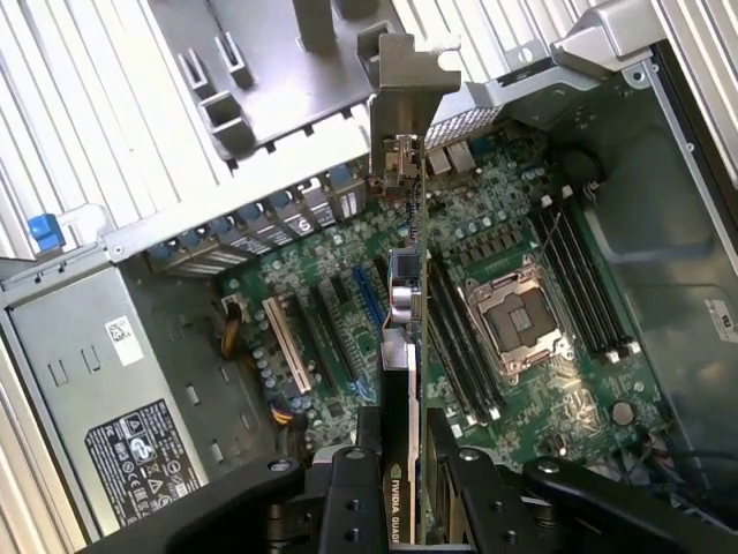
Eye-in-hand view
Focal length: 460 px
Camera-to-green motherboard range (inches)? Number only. 15.8
